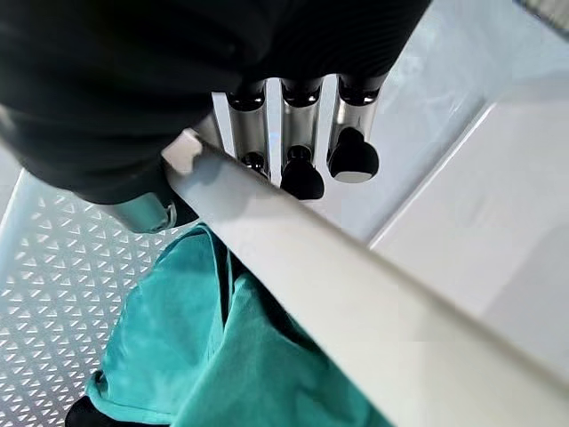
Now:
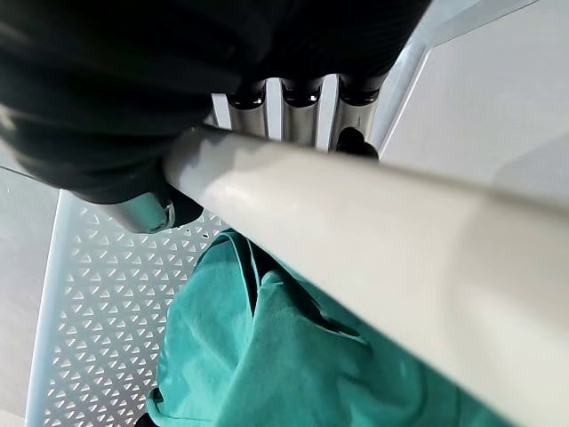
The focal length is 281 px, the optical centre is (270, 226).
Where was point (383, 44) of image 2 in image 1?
on the gripper
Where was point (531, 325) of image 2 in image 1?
out of view
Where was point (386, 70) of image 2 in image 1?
on the gripper
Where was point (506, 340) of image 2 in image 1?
out of view
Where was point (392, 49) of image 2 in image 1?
on the gripper
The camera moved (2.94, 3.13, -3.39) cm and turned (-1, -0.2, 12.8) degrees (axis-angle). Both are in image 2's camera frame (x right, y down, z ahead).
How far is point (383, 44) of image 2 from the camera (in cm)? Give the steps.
Same point in image 1: it moves with the camera, so can't triangulate
Estimated depth ≈ 7.2 cm
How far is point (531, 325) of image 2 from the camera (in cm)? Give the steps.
Same point in image 1: out of view, so can't triangulate
Estimated depth ≈ 3.8 cm
